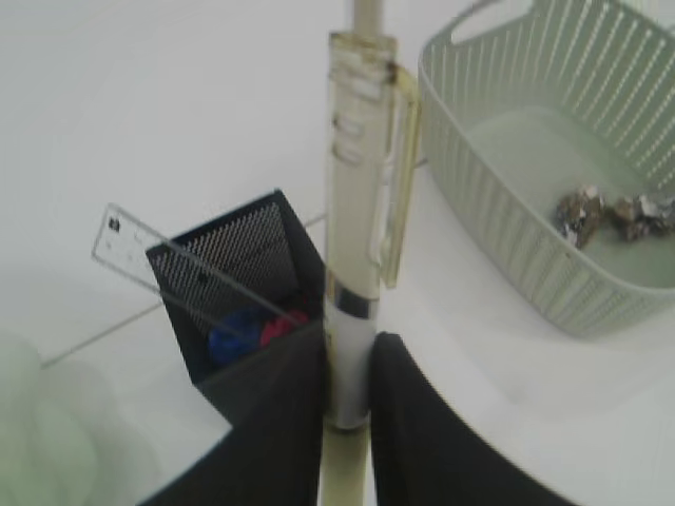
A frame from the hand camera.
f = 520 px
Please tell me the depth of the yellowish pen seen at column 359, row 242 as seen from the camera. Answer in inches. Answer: 3.8in
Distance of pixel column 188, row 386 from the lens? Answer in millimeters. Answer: 315mm
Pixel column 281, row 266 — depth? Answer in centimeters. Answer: 30.1cm
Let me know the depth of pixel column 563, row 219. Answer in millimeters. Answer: 349mm
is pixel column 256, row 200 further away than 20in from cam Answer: no
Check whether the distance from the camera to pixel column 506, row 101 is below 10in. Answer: no
